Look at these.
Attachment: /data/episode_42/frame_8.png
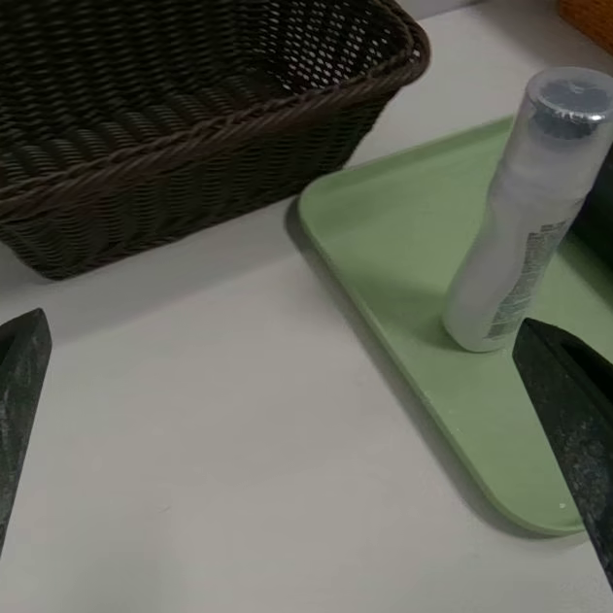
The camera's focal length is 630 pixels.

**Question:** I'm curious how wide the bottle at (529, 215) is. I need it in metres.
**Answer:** 0.038 m

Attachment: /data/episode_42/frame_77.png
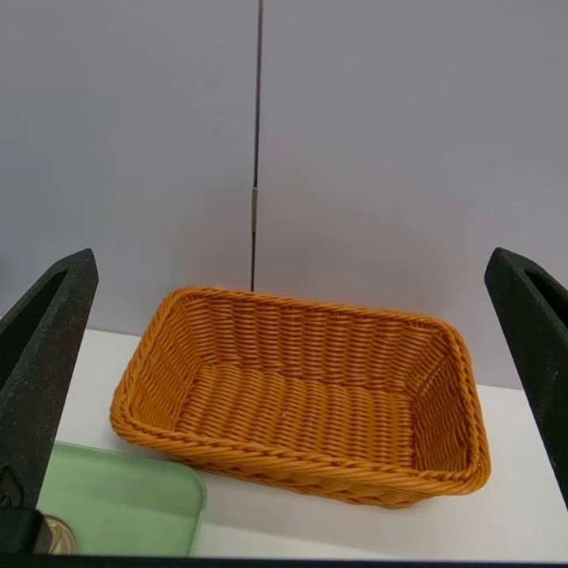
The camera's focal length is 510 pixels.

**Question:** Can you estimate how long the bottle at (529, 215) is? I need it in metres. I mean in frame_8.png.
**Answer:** 0.150 m

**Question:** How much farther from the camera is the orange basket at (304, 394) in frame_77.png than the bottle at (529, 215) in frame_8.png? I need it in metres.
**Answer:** 0.263 m

